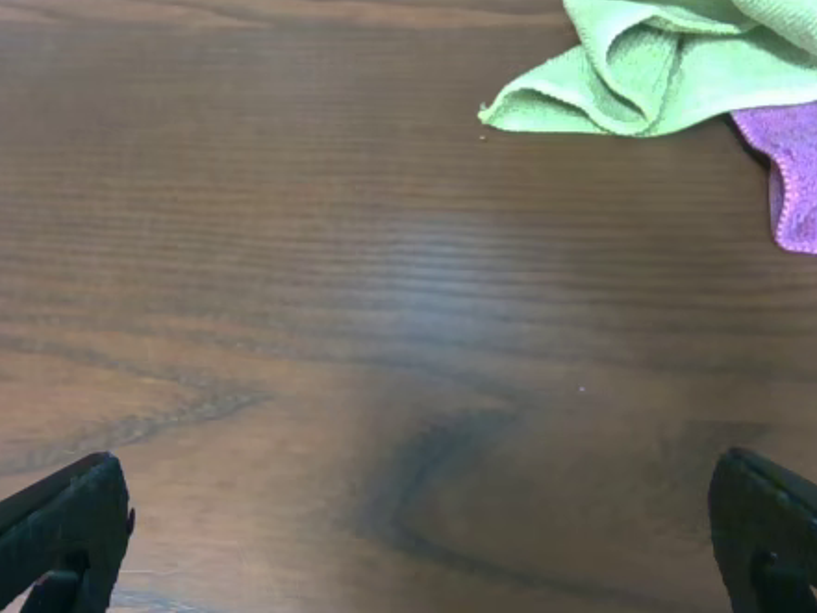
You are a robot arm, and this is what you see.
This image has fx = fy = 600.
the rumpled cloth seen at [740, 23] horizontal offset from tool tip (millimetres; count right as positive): +128
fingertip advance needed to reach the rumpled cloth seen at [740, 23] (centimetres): 18.2
